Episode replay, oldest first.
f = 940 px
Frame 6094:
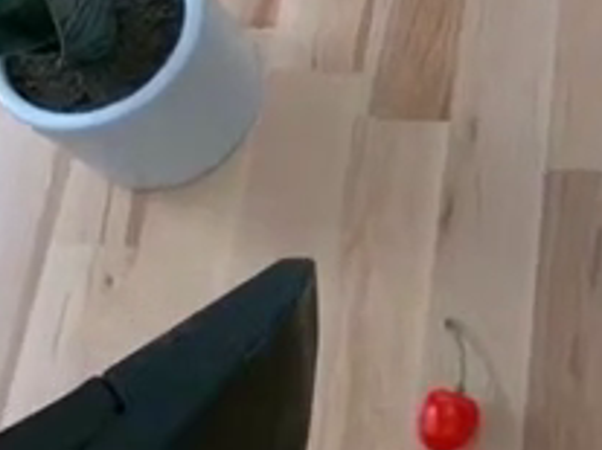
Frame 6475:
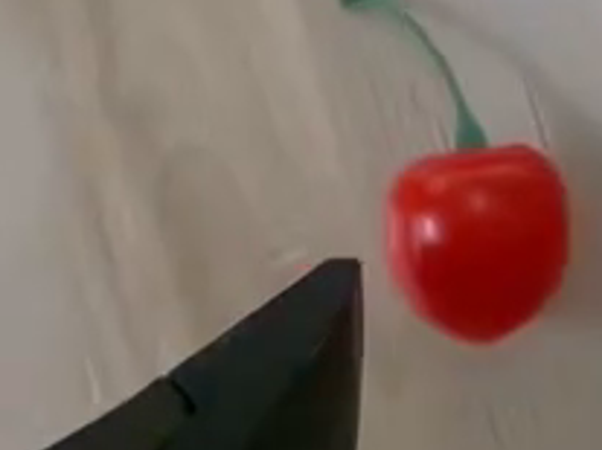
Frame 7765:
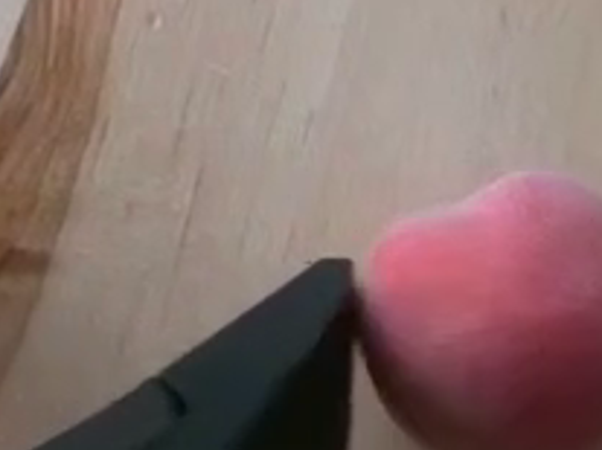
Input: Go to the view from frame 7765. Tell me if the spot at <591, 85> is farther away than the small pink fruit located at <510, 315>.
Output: yep
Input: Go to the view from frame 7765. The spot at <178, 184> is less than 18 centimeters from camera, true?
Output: yep
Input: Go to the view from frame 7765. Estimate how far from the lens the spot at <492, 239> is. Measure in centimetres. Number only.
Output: 10.1
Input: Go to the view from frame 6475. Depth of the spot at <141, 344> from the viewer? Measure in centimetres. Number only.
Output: 14.6
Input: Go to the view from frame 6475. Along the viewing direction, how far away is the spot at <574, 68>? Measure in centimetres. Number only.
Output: 13.0
